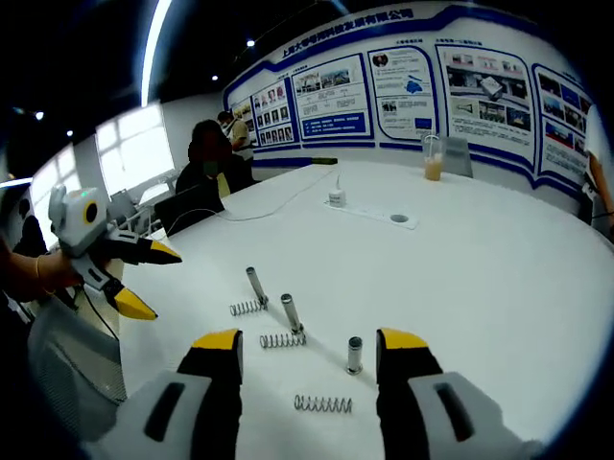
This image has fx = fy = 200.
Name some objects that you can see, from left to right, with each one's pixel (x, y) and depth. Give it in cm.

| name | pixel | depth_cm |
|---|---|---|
| silver metal cylinder | [251, 273] | 24.3 |
| metal spring | [252, 306] | 26.4 |
| metal spring | [284, 340] | 21.2 |
| silver metal cylinder | [287, 300] | 19.3 |
| metal spring | [301, 402] | 14.1 |
| silver metal cylinder | [355, 344] | 13.9 |
| gray chair | [457, 157] | 119.0 |

